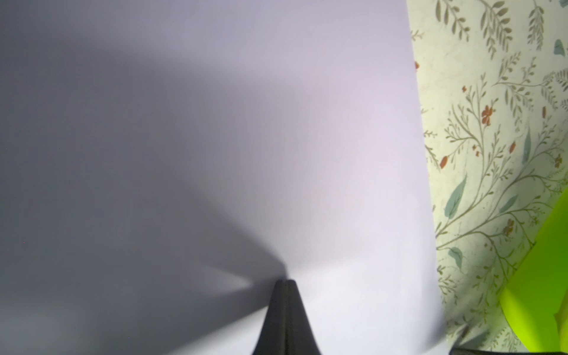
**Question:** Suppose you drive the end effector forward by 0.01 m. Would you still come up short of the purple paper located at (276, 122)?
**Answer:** Yes.

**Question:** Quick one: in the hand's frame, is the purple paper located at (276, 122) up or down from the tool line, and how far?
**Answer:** 0.069 m up.

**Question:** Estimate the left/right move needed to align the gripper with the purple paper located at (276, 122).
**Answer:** 0.003 m to the left.

